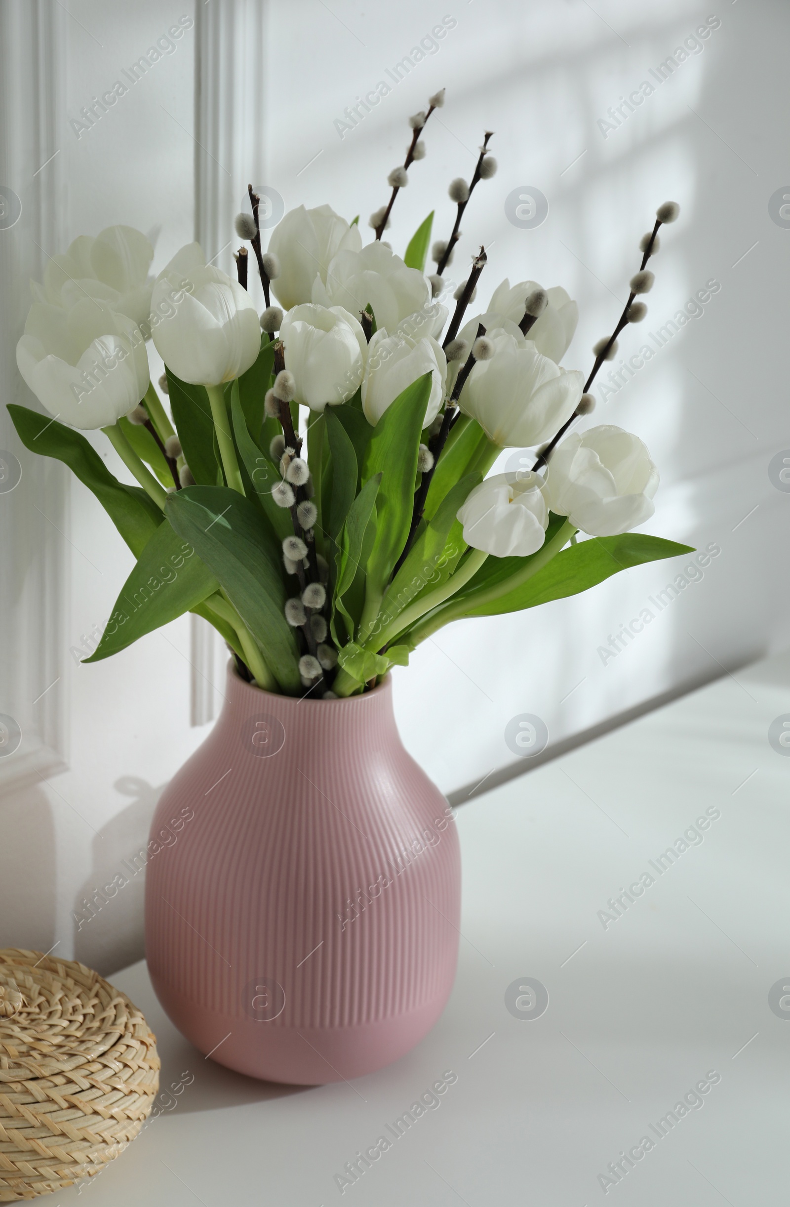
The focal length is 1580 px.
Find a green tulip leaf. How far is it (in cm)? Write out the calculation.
Pixel: (393, 477)
Edge pixels: (374, 598), (417, 378)
Size in the image = √((417 − 374)² + (598 − 378)²) = 224 px
Real size ≈ 10.8 cm
Distance from the camera = focal length × real size / size in the image = 1580 × 10.8 / 224 = 76.2 cm
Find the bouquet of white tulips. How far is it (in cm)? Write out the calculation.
Pixel: (332, 439)
Edge pixels: (23, 377), (684, 545)
Size in the image = √((684 − 23)² + (545 − 377)²) = 682 px
Real size ≈ 33.3 cm
Distance from the camera = focal length × real size / size in the image = 1580 × 33.3 / 682 = 77.1 cm
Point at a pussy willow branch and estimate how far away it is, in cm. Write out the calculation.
Pixel: (600, 356)
Edge pixels: (542, 467), (660, 219)
Size in the image = √((660 − 542)² + (467 − 219)²) = 275 px
Real size ≈ 14.4 cm
Distance from the camera = focal length × real size / size in the image = 1580 × 14.4 / 275 = 82.7 cm
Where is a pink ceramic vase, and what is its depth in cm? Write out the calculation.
Pixel: (301, 889)
Edge pixels: (298, 700), (305, 1084)
Size in the image = √((305 − 298)² + (1084 − 700)²) = 384 px
Real size ≈ 19.8 cm
Distance from the camera = focal length × real size / size in the image = 1580 × 19.8 / 384 = 81.5 cm
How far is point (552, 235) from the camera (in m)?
1.196
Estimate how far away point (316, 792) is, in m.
0.809
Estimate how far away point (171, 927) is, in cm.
82.5
